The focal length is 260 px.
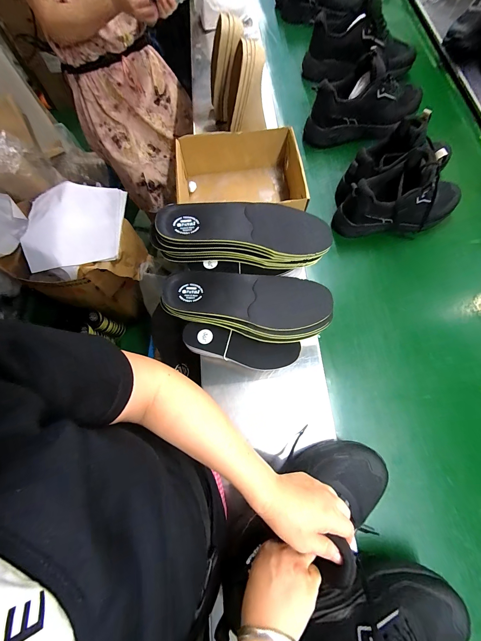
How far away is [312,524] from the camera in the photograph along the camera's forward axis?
0.894 ft

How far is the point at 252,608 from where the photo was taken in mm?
256

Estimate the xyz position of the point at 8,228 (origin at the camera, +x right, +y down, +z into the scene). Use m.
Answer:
(-0.901, -0.356, 1.008)

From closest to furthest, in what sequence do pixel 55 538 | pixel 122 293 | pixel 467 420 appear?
pixel 55 538, pixel 467 420, pixel 122 293

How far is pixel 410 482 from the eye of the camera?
45.4 centimetres

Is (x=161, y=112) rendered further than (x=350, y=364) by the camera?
Yes

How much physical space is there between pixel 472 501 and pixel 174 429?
0.538m

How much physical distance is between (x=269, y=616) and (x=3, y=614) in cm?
24.9

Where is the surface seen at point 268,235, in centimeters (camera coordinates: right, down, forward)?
(5.4, -16.6, 50.7)

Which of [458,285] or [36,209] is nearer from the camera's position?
[458,285]

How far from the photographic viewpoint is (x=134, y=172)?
3.318 feet

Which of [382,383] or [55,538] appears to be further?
[382,383]

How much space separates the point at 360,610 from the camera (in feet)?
1.080

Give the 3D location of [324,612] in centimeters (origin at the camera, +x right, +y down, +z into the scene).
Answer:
(11.0, 38.3, 34.0)

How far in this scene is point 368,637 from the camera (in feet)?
0.970

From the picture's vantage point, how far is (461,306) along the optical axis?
1.801ft

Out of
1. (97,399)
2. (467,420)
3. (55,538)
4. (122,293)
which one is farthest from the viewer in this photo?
(122,293)

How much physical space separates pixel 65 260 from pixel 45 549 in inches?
38.34

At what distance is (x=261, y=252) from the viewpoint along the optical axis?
17.62 inches

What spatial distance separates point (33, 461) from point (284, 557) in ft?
0.944

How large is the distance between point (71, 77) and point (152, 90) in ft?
0.924

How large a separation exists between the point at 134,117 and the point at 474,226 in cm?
117.7

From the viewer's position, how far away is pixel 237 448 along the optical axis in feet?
0.966
